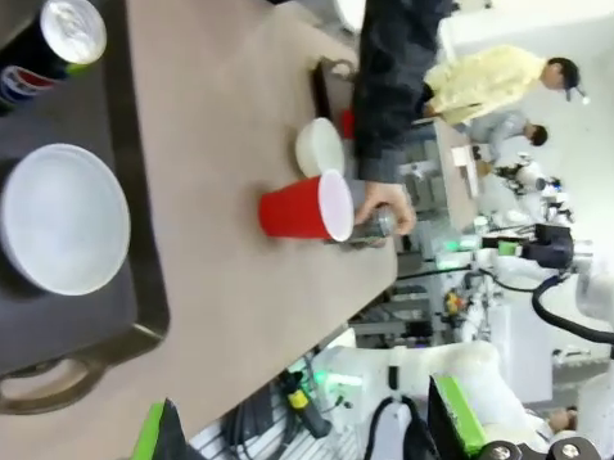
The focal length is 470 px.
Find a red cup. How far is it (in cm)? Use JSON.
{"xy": [312, 207], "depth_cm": 62.1}
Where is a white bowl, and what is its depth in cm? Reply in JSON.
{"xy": [64, 222], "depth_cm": 36.8}
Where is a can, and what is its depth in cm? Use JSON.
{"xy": [61, 43], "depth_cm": 26.8}
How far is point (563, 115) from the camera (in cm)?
399.5
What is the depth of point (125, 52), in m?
0.44
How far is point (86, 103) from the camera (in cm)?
42.7
